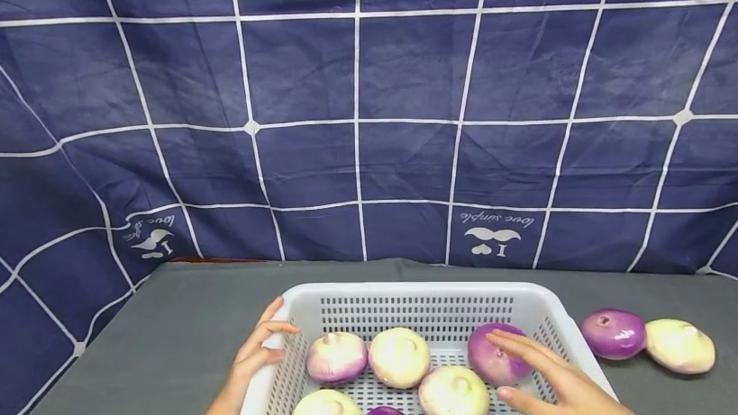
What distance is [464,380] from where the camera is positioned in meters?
0.440

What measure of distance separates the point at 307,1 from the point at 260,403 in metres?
0.515

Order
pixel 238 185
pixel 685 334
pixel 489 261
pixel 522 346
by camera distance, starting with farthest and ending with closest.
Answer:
pixel 489 261 → pixel 238 185 → pixel 685 334 → pixel 522 346

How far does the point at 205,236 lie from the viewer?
2.415ft

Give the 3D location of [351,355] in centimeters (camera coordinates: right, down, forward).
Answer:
(-2.1, 19.8, 49.1)

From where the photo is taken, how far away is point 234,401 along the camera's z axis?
40.2cm

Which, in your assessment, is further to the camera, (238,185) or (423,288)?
(238,185)

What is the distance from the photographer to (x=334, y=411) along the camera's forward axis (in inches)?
16.31

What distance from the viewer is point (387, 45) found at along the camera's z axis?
558mm

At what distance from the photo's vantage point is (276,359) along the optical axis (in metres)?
0.434

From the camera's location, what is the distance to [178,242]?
29.94 inches

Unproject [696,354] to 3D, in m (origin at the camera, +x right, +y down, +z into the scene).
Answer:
(0.394, 0.197, 0.491)

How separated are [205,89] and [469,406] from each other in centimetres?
54.2

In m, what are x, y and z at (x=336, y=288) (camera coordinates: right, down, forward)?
(-0.043, 0.118, 0.536)

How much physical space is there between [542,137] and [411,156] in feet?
0.622

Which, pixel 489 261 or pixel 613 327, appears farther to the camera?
pixel 489 261

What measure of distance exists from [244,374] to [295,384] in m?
0.087

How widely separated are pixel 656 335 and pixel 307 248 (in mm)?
537

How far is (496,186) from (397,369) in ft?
1.121

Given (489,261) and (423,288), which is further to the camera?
(489,261)

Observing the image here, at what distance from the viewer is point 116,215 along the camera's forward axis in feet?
2.027

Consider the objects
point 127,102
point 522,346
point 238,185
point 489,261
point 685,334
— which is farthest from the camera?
point 489,261

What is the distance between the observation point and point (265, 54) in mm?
566
